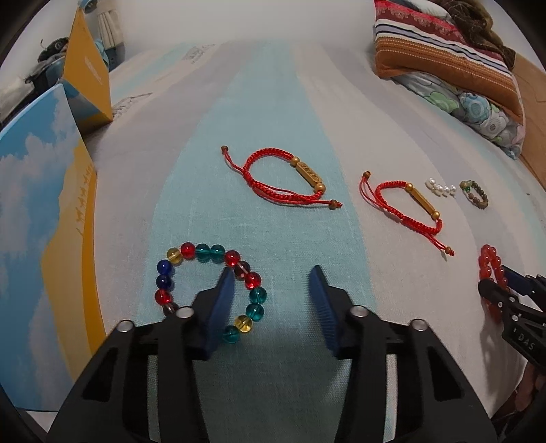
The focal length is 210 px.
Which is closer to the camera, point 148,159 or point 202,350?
point 202,350

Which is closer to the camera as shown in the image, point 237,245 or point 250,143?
point 237,245

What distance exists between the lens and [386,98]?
389mm

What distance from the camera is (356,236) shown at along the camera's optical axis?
0.136m

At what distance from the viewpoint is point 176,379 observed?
0.142ft

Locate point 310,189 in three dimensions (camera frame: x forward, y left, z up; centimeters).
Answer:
(15.7, -3.0, 2.6)

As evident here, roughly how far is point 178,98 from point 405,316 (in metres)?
0.422

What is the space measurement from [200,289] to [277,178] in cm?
10.1

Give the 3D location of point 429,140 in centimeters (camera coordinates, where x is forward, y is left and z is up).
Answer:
(26.1, -26.8, 14.2)

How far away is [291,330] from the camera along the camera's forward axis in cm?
10.3

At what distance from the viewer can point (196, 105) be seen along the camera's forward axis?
0.889 feet

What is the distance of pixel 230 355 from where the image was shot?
93 mm

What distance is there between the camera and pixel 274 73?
412 mm

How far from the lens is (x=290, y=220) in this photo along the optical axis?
0.141 m

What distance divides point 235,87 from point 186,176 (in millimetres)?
276

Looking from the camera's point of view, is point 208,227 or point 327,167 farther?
point 327,167

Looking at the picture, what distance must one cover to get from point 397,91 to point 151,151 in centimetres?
69.0
